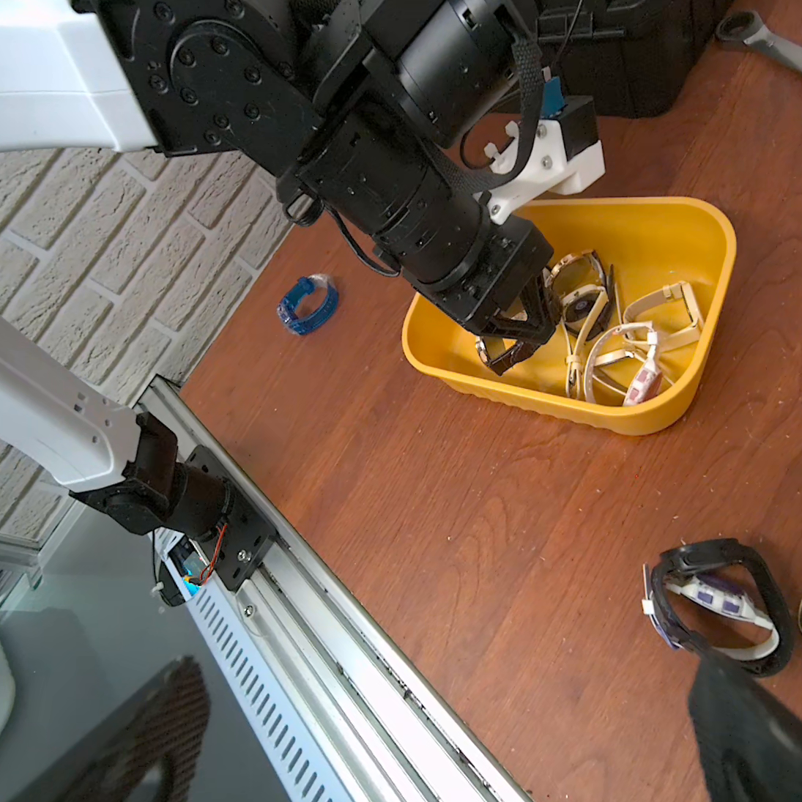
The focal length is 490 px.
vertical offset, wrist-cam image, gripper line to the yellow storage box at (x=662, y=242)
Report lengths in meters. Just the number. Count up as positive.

+0.023

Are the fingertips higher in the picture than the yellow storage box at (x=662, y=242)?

no

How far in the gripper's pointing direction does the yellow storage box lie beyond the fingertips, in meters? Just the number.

0.338

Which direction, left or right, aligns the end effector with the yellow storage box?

right

